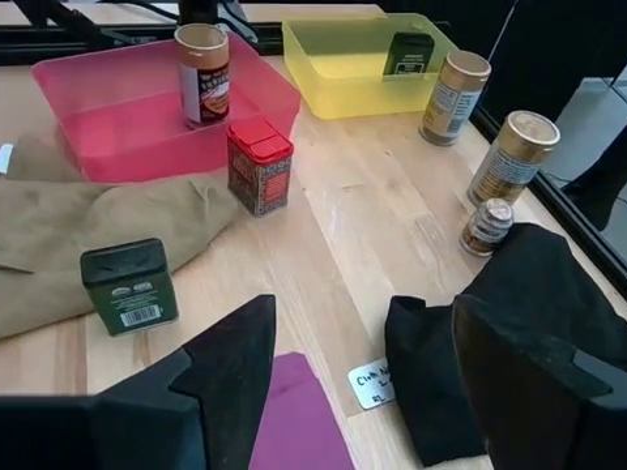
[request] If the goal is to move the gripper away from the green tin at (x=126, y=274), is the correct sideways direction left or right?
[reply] right
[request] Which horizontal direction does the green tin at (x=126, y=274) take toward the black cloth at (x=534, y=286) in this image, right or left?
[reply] right
